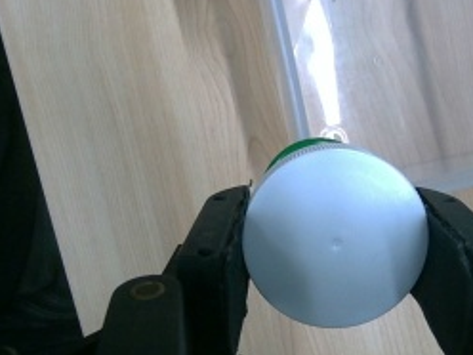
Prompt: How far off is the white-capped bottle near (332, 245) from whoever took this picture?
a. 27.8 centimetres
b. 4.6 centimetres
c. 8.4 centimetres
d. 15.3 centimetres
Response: c. 8.4 centimetres

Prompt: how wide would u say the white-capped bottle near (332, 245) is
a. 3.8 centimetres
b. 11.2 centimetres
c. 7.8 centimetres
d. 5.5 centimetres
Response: a. 3.8 centimetres

